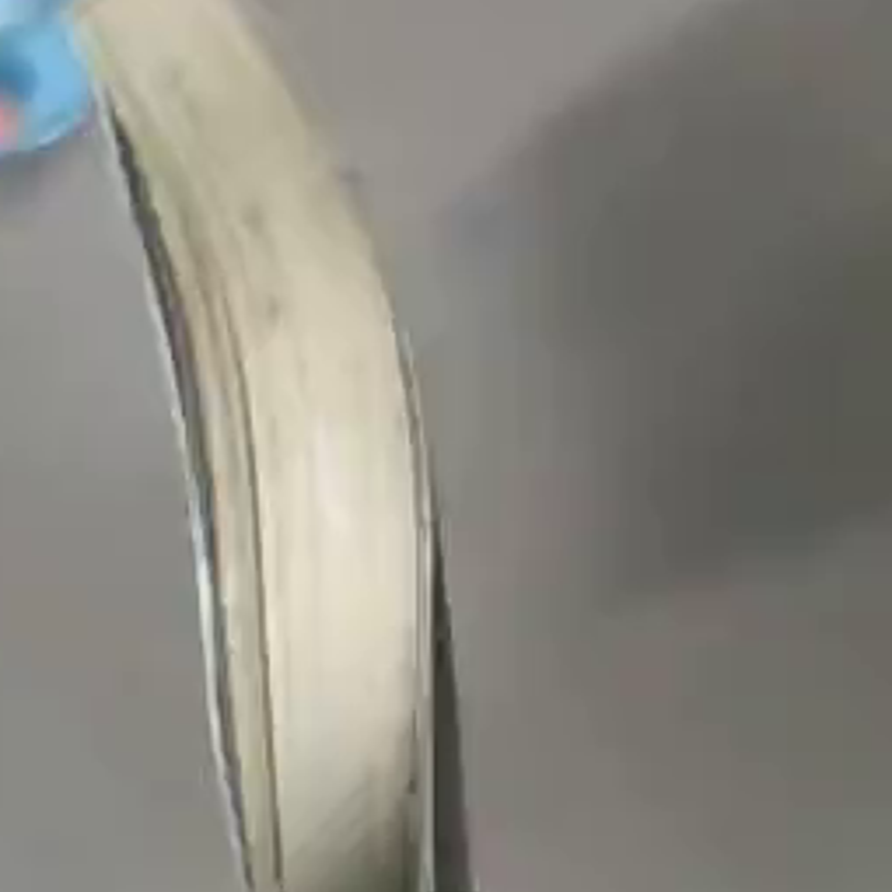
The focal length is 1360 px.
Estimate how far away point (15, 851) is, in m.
0.738
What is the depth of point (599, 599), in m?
0.505
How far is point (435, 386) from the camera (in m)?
0.490
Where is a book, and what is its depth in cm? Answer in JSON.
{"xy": [278, 578], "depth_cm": 12.1}
